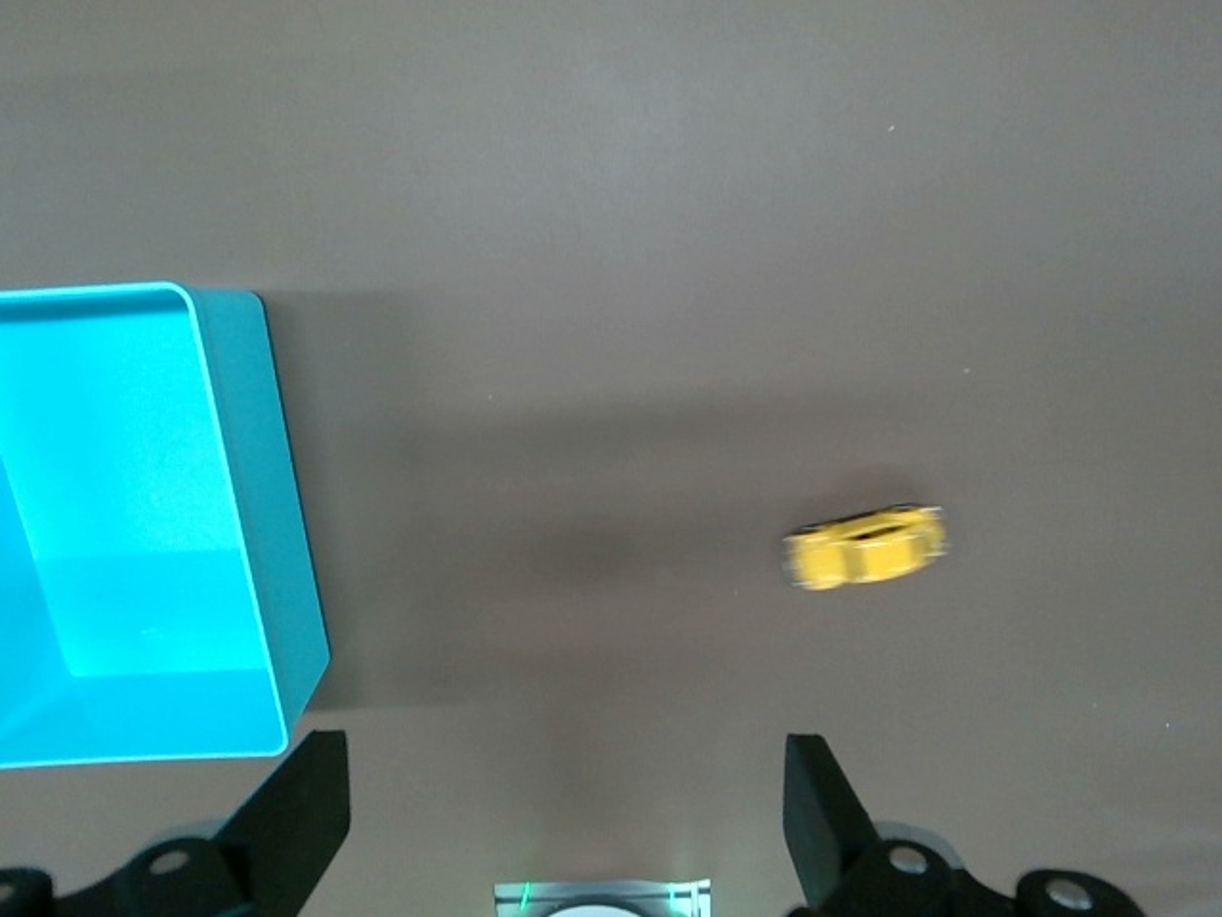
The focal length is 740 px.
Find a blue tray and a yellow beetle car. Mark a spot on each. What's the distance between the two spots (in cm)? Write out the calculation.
Blue tray: at (136, 537), depth ≈ 57.5 cm
Yellow beetle car: at (867, 549), depth ≈ 52.7 cm
Gap in the image plane ≈ 55.5 cm
Depth gap = 57.5 − 52.7 = 4.8 cm
Straight-line distance = √(gap in the image plane² + depth gap²) = √(55.5² + 4.8²) = 55.7 cm
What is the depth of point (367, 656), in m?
0.601
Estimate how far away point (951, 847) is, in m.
0.647
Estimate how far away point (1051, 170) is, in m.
0.483
